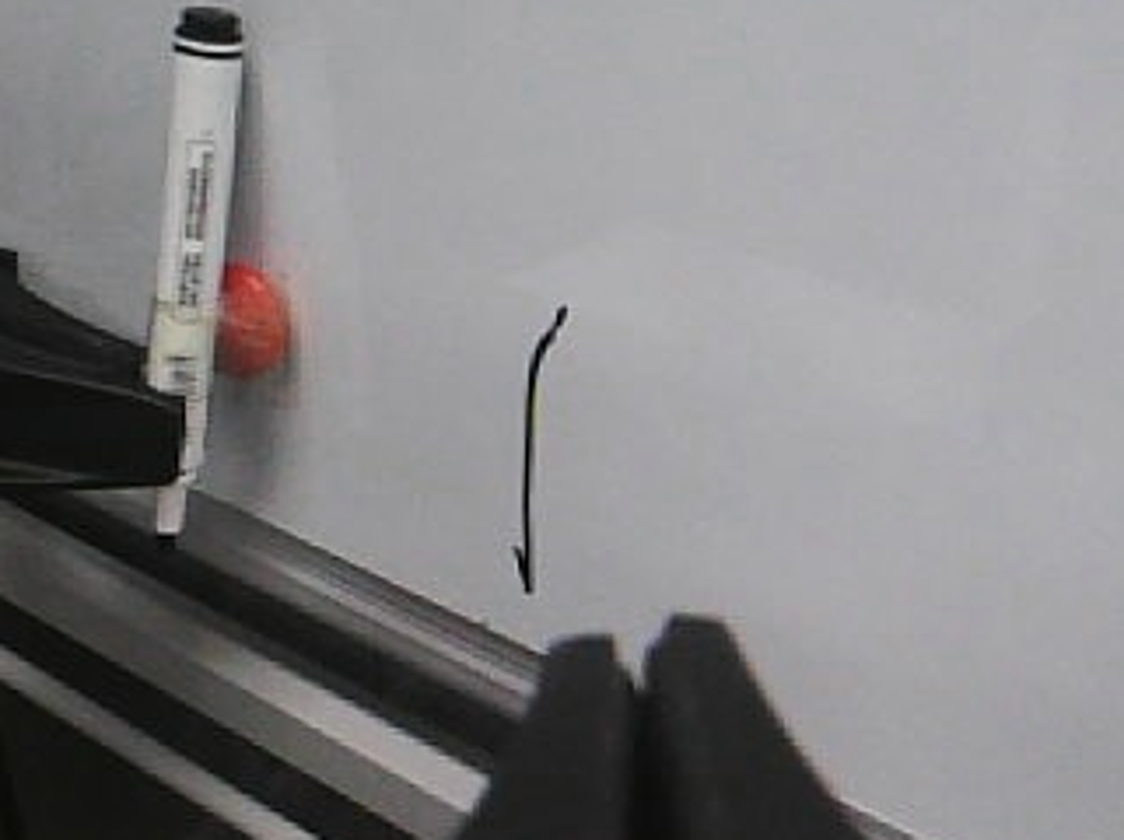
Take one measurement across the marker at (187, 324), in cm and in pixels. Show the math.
Actual size ≈ 13.2 cm
Edge pixels: (170, 541), (212, 7)
Apparent size = √((212 - 170)² + (541 - 7)²) = 536 px
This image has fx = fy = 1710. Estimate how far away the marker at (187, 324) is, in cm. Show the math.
Distance = focal length · actual size / apparent size = 1710 · 13.2 / 536 = 42.1 cm
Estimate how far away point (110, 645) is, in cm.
51.2
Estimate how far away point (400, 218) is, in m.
0.383
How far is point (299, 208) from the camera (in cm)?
40.4
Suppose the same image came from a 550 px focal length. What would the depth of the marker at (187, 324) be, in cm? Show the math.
Distance = focal length · actual size / apparent size = 550 · 13.2 / 536 = 13.5 cm
